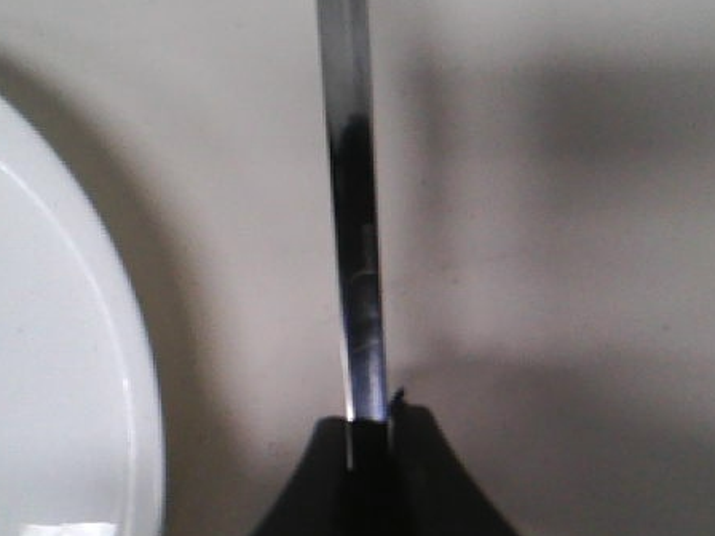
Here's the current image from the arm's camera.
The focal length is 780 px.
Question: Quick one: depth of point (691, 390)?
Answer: Estimated at 141 millimetres.

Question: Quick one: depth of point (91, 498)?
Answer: Estimated at 145 millimetres.

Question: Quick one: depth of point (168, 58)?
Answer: Estimated at 158 millimetres.

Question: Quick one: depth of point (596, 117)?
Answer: Estimated at 149 millimetres.

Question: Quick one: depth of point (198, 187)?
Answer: Estimated at 154 millimetres.

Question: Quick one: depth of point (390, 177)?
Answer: Estimated at 151 millimetres.

